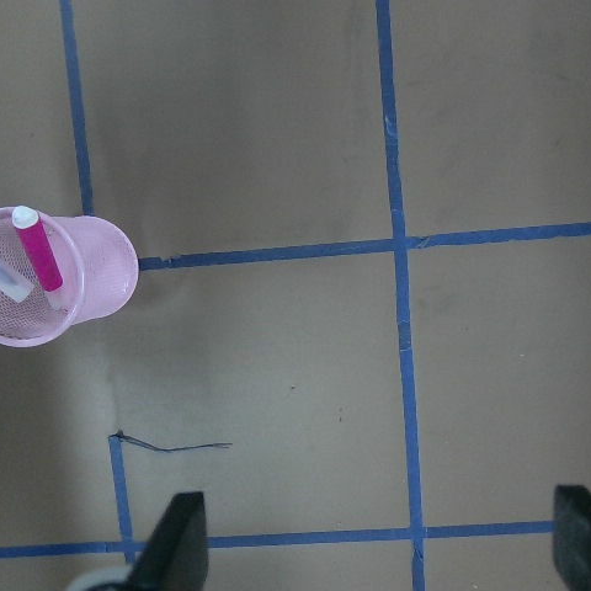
What lateral and vertical jog brings the TCP onto the line toward the pink pen, in centimetres? Digits only. Positive means right and up.
(-20.1, 8.2)
I need the approach-axis distance from the fingertips to the pink pen. Use centimetres. Digits only.
20.0
